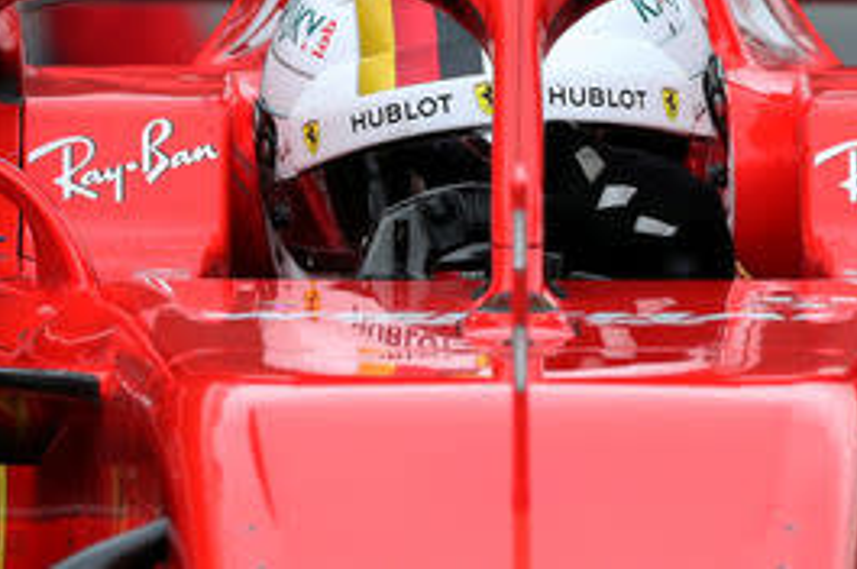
depth reading for the helmet near (431, 130): 1.8 metres
